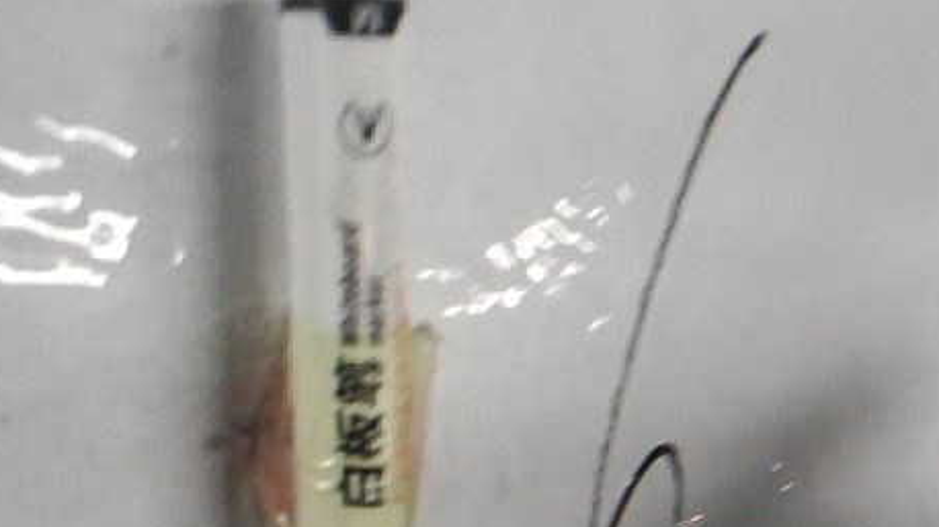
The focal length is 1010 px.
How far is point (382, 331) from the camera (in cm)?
12.6
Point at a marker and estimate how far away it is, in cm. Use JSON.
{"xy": [343, 5], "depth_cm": 11.3}
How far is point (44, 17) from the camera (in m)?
0.112
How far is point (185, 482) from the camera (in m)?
0.136
